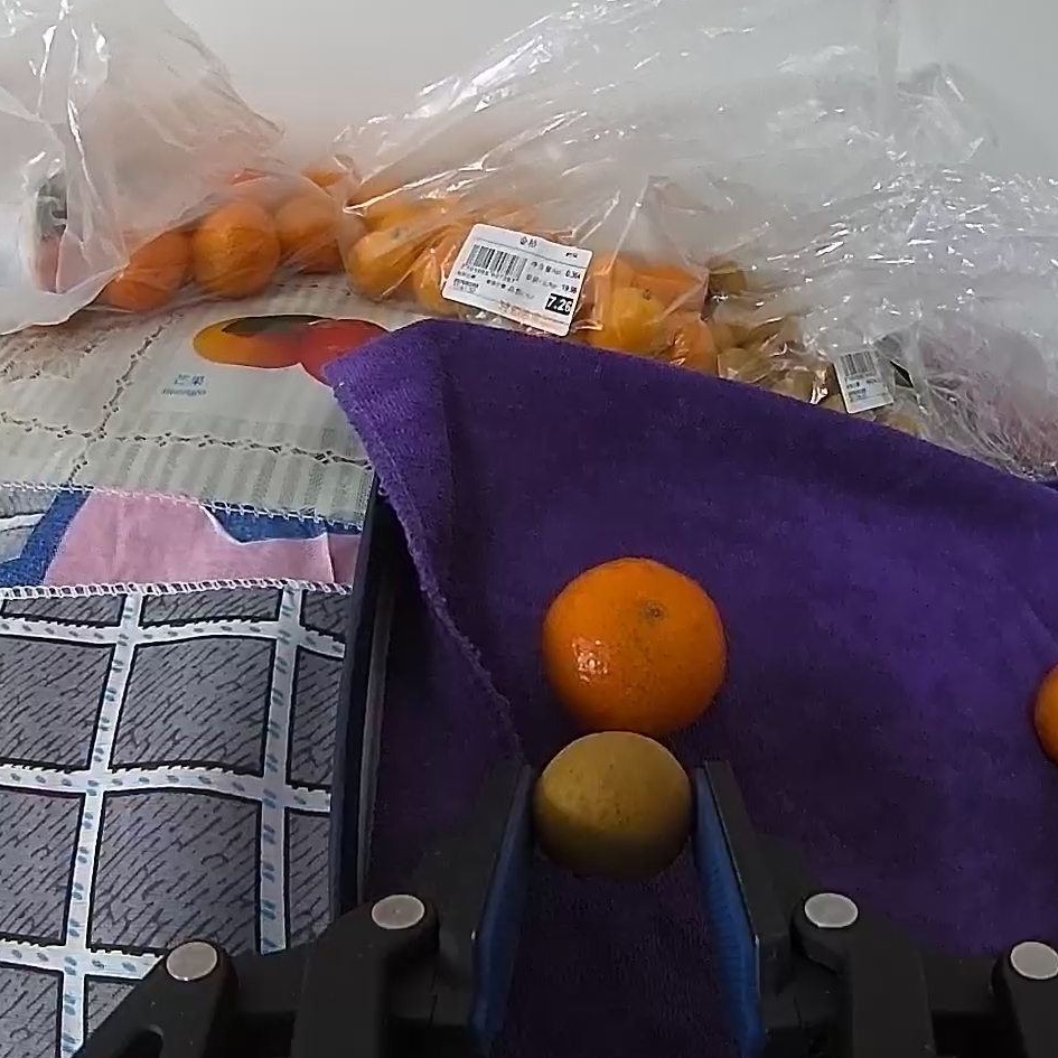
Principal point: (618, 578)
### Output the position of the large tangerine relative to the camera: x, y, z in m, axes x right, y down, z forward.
(0.005, 0.008, 0.142)

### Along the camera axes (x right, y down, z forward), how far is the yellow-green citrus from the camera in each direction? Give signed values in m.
(0.000, 0.030, 0.103)

